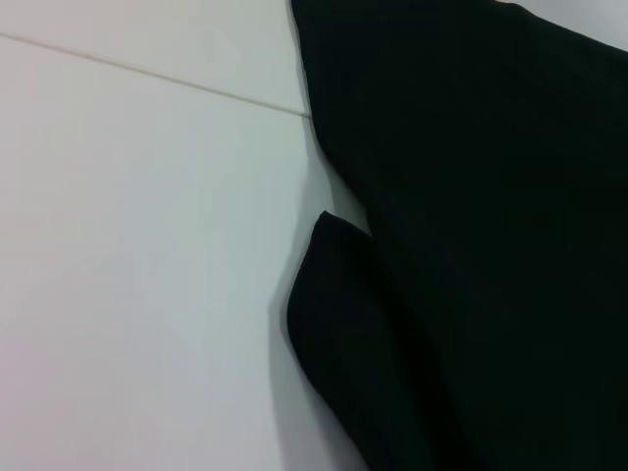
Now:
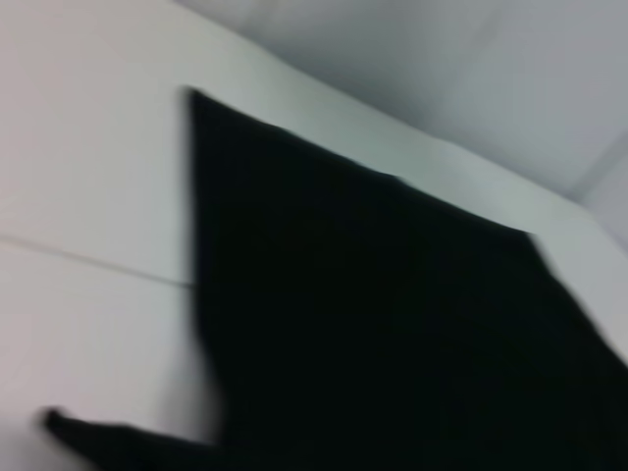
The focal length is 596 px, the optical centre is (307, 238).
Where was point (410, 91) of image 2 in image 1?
out of view
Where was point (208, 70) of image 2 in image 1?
out of view
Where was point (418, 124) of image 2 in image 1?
out of view
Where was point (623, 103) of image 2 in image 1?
out of view
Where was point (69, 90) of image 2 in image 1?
out of view
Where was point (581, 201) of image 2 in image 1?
out of view
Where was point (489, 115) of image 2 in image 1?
out of view
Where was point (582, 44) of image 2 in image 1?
out of view
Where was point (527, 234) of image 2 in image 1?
out of view
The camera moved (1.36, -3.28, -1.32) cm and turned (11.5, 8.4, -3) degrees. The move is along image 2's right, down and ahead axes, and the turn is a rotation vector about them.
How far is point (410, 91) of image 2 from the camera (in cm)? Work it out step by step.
Match in image 1: out of view, so can't triangulate
Depth by eye ≈ 97.3 cm
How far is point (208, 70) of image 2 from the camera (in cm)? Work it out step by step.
Match in image 1: out of view, so can't triangulate
Depth by eye ≈ 67.3 cm
